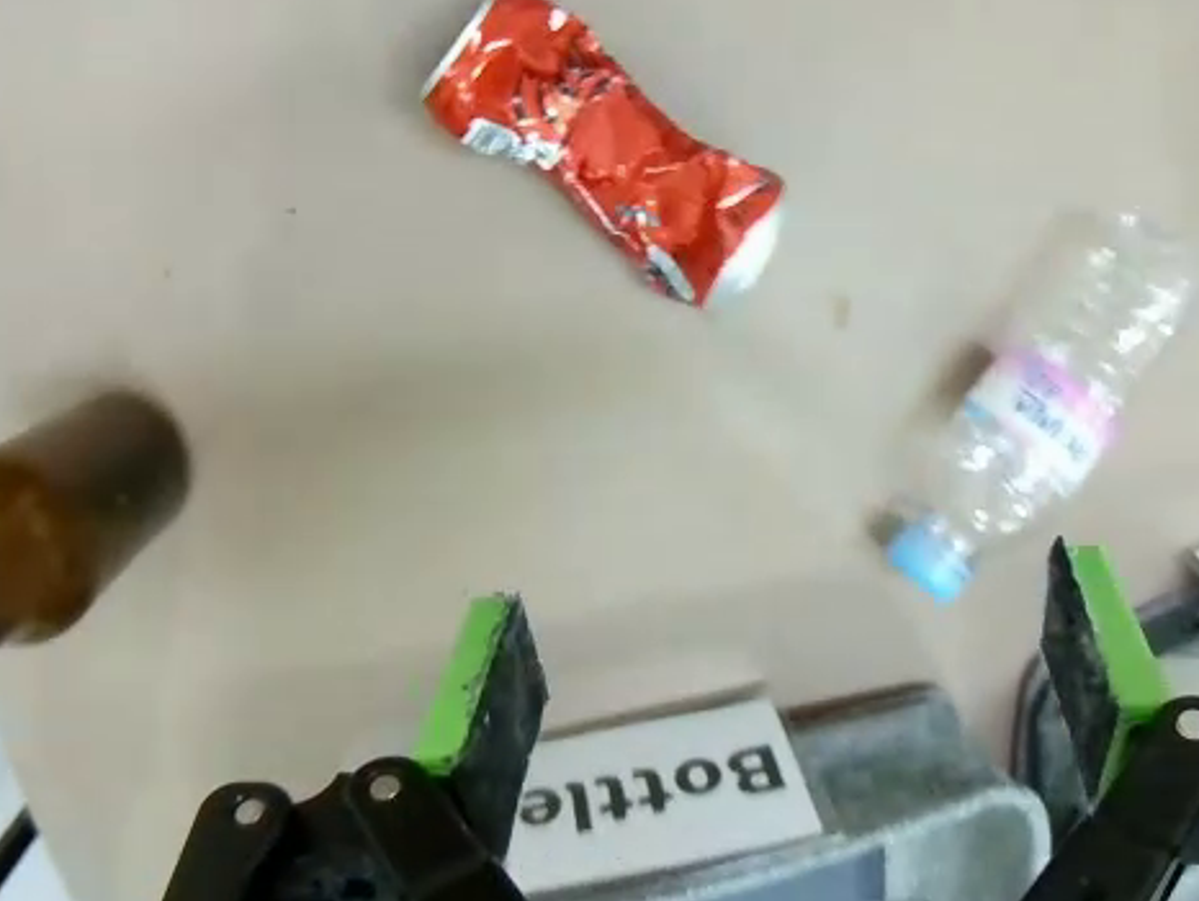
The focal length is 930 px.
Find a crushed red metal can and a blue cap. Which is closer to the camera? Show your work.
Crushed red metal can: pixel (605, 181), depth: about 30.0 cm
Blue cap: pixel (930, 559), depth: about 33.4 cm
Compare the depths: 30.0 < 33.4
Closer: crushed red metal can
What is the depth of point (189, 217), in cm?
31.2
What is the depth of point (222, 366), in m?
0.32
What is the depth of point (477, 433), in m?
0.34
